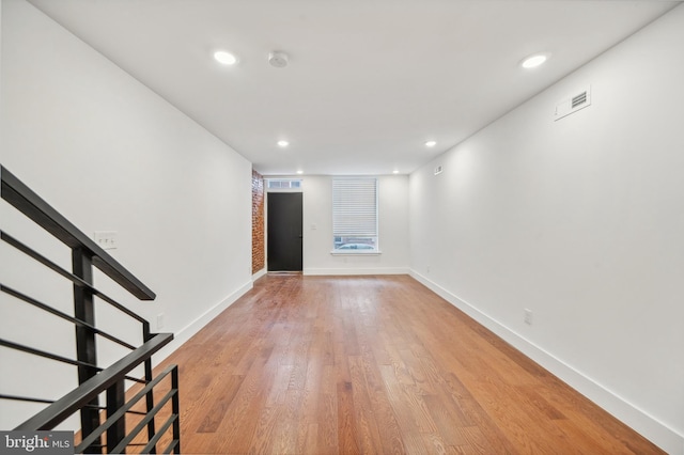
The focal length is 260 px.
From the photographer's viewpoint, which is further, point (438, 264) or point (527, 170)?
point (438, 264)

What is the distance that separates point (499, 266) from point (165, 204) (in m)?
3.46

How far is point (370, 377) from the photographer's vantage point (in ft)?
6.89

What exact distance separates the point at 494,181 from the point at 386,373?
234cm

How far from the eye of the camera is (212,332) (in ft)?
9.67

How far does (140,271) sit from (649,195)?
3534mm

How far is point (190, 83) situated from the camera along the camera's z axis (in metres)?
2.15

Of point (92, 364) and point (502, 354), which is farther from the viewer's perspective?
point (502, 354)

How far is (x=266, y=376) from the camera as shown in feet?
6.93

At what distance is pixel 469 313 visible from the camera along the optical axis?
3475 mm

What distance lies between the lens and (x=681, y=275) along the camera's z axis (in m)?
1.41

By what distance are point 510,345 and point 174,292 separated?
3388mm

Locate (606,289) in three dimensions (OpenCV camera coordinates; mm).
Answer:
(1788, 423, 1777)

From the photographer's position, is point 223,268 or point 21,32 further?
point 223,268

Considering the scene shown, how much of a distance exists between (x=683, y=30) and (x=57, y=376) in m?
3.90

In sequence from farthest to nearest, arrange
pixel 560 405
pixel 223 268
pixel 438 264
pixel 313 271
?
pixel 313 271 > pixel 438 264 > pixel 223 268 > pixel 560 405

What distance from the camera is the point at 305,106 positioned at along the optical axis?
254 cm

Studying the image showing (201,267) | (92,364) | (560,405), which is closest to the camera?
(92,364)

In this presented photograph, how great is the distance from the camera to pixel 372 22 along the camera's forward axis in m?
1.51

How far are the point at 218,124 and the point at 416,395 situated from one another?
3.30 m

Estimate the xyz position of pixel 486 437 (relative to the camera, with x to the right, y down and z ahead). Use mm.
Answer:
(844, 1224, 1532)

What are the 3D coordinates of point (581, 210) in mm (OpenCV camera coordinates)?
(1779, -123, 1949)

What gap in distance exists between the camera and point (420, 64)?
1.91 meters
